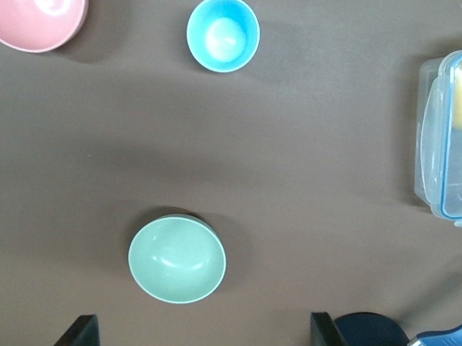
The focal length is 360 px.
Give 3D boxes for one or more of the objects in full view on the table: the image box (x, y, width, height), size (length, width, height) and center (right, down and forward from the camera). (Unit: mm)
1. mint green bowl: [128, 215, 98, 89]; [131, 124, 41]; [-75, 125, 524] mm

